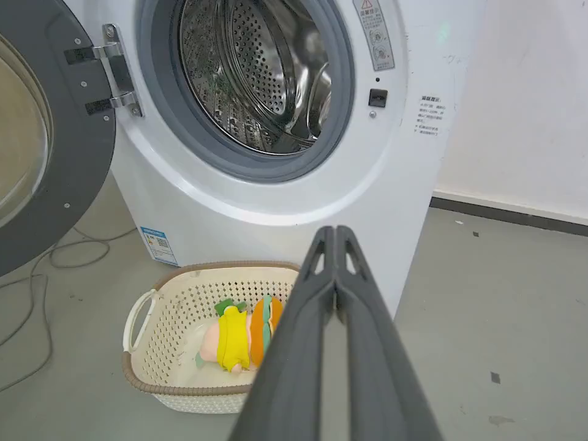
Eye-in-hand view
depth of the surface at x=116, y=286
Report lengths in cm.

roughly 78.6 cm

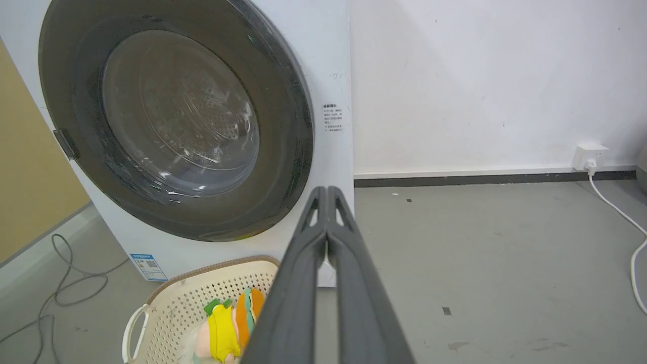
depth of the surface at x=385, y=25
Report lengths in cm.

roughly 77.6 cm

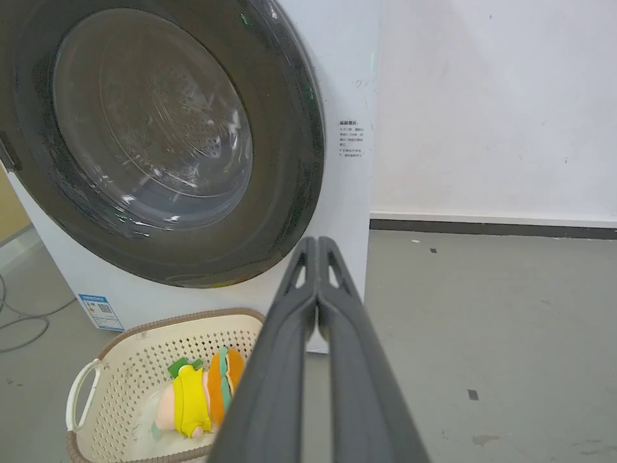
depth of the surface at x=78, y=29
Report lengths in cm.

roughly 38.2 cm

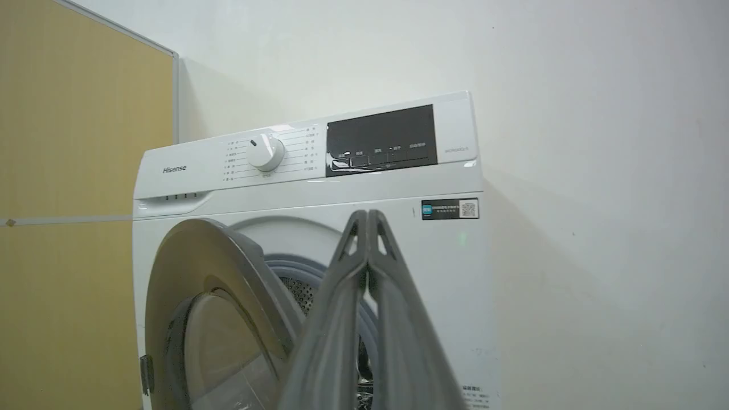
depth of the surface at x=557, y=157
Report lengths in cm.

roughly 74.8 cm

